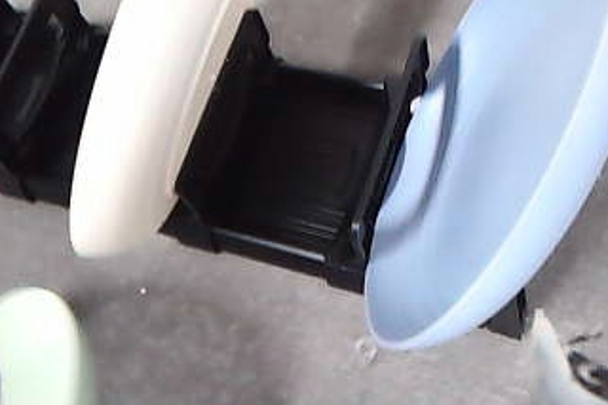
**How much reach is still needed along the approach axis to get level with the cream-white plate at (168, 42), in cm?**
19.5 cm

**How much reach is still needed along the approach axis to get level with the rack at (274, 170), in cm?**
32.8 cm

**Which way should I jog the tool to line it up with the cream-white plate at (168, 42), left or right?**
left

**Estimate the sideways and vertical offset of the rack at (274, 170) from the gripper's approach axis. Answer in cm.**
right by 0.2 cm; down by 8.6 cm

